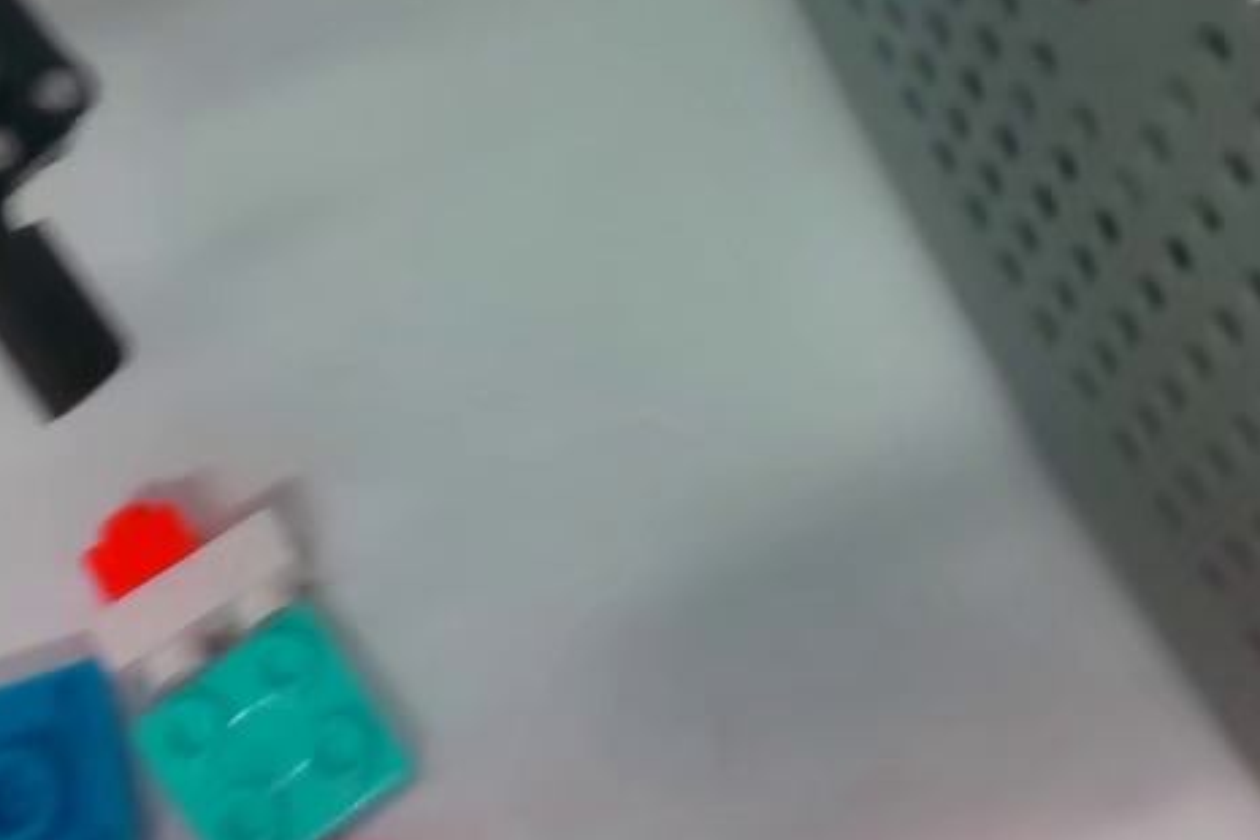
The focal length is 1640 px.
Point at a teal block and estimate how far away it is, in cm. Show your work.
Position in the image: (275, 751)
Opposite edges: (183, 808), (365, 687)
Apparent size = √((365 − 183)² + (808 − 687)²) = 219 px
Physical size ≈ 3.1 cm
Distance from the camera = focal length × physical size / apparent size = 1640 × 3.1 / 219 = 23.2 cm
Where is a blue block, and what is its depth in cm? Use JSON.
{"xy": [17, 781], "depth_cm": 24.4}
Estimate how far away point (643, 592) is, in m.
0.26
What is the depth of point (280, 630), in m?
0.25
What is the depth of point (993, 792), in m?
0.25
